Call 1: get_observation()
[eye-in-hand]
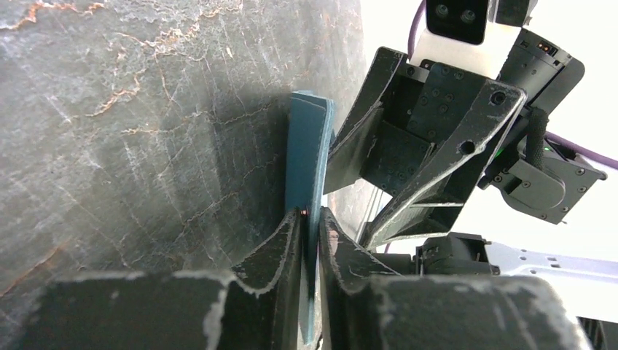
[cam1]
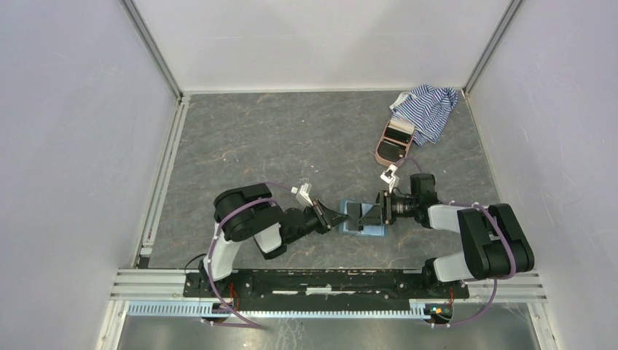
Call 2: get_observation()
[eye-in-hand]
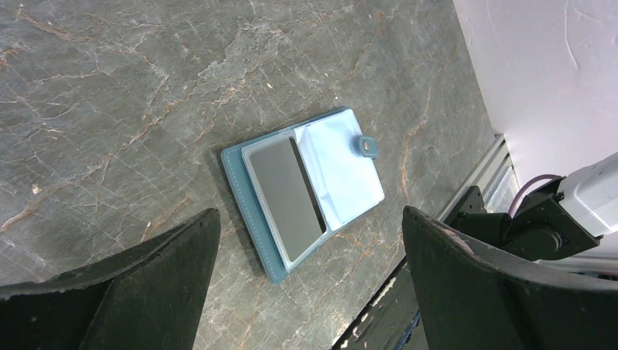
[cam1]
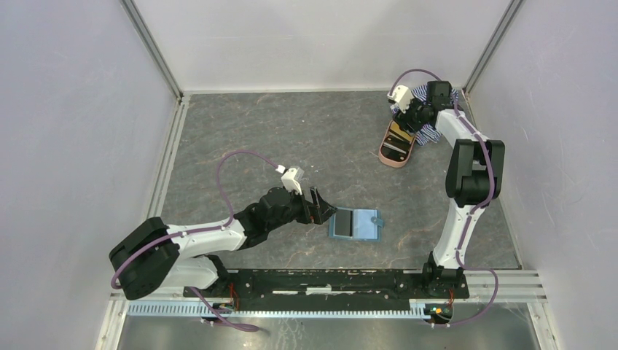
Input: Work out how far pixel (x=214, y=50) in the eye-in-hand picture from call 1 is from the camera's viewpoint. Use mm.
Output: 146
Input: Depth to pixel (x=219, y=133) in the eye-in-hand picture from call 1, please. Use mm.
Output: 148
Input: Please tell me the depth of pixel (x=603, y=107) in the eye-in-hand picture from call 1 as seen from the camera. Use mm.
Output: 520
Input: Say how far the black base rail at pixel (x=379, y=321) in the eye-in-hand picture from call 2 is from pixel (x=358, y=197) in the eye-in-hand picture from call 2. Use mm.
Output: 129
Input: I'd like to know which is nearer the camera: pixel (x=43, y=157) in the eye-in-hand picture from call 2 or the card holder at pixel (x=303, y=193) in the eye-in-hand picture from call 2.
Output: pixel (x=43, y=157) in the eye-in-hand picture from call 2
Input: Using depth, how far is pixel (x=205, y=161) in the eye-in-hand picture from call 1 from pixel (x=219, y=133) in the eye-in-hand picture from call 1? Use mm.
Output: 18
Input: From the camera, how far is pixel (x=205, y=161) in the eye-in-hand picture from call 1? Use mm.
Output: 137
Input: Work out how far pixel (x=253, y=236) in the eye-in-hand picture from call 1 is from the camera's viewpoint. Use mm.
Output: 172
